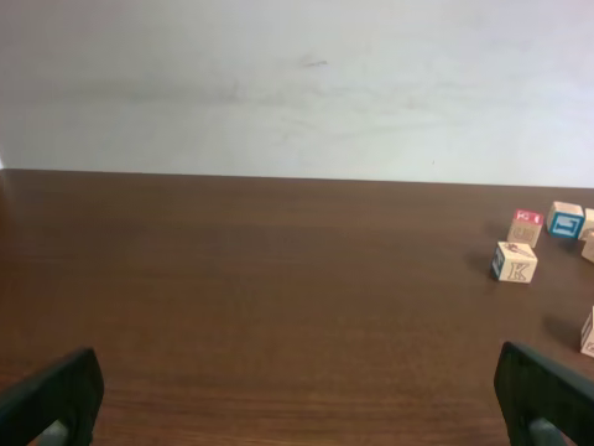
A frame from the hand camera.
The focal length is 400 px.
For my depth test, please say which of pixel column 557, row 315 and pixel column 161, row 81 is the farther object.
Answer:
pixel column 161, row 81
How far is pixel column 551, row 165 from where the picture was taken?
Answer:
roughly 590 mm
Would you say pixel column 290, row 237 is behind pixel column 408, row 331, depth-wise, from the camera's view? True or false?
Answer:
true
